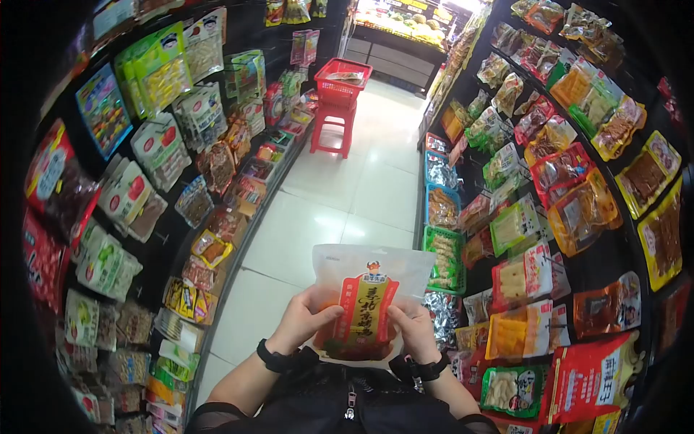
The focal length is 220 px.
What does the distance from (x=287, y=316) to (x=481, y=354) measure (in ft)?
2.497

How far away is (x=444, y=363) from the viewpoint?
289mm

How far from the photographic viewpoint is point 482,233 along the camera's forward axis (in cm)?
102.7

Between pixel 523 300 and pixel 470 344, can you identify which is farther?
pixel 470 344

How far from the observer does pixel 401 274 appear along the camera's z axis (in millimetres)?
323

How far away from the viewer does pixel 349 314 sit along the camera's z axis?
0.303m

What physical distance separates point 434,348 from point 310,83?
2.045 m

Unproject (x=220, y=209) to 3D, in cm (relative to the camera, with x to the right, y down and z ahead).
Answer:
(-78.0, -5.7, 106.9)

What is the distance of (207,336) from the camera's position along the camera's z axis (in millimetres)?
826

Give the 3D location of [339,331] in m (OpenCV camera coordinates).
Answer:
(-0.031, 0.175, 0.312)

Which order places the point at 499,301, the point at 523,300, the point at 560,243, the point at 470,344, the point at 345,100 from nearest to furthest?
the point at 560,243
the point at 523,300
the point at 499,301
the point at 470,344
the point at 345,100

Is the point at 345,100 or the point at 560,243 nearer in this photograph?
the point at 560,243

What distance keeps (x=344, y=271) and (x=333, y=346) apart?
14.1cm

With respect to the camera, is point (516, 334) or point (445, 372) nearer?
point (445, 372)

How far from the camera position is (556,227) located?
0.470 metres

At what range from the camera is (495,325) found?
58.7cm

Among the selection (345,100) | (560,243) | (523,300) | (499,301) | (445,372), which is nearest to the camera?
(445,372)

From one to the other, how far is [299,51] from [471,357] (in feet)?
6.320

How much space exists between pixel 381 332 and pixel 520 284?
541 mm

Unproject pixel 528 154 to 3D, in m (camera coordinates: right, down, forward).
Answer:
(0.652, -0.248, 0.646)

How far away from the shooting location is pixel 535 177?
0.576 metres

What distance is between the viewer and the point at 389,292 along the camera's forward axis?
12.70 inches

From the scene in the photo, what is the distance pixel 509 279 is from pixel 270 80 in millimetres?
1812
